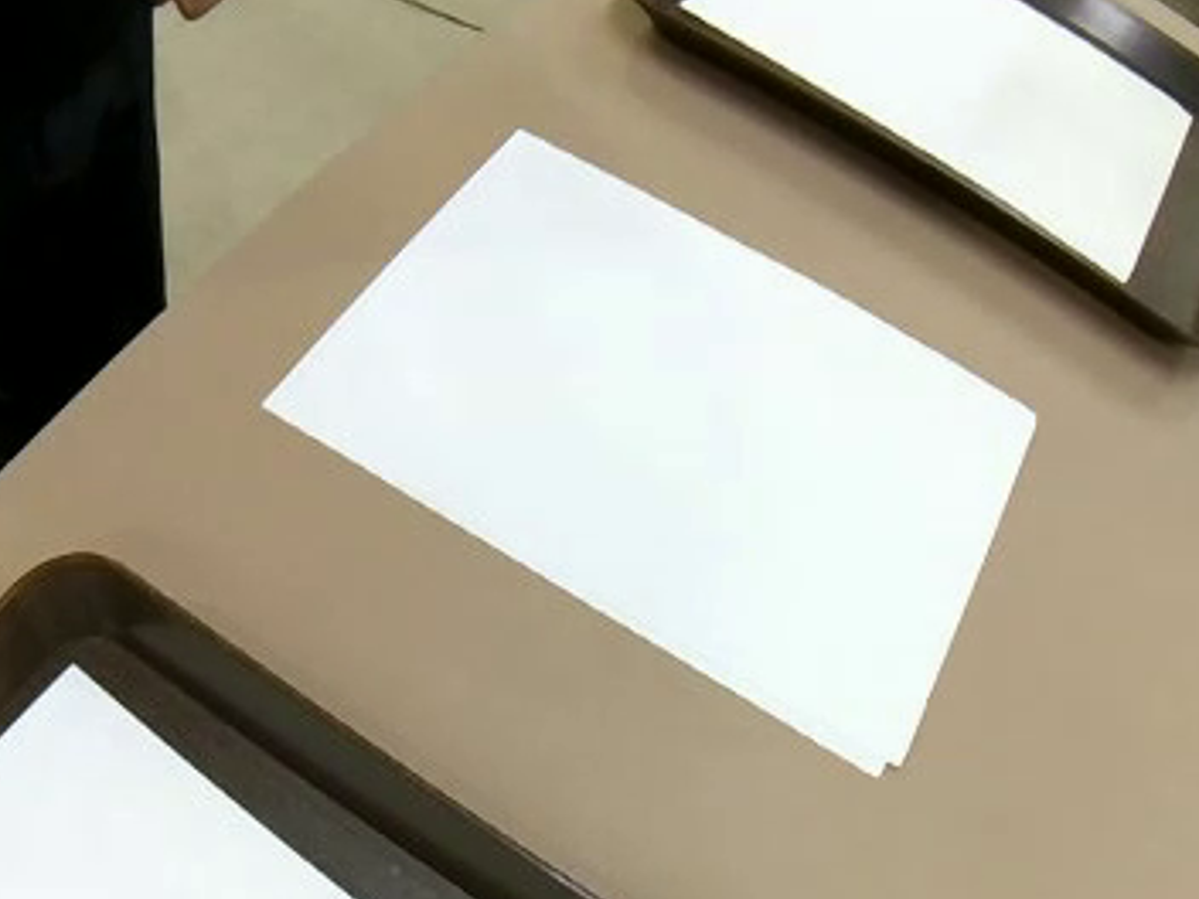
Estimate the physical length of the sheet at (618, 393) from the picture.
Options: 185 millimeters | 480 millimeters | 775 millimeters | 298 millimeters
298 millimeters
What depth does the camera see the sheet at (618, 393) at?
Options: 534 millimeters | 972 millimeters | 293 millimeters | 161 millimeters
534 millimeters
